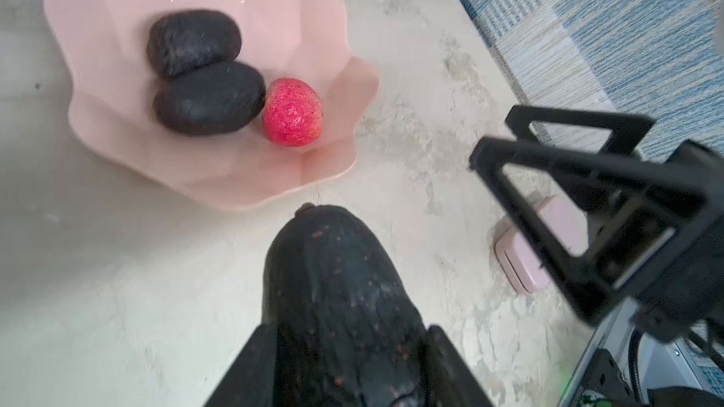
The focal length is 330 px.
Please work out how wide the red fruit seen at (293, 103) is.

0.049 metres

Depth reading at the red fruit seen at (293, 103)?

0.272 metres

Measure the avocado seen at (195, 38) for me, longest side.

0.077 metres

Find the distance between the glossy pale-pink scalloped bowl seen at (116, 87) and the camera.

0.244 metres

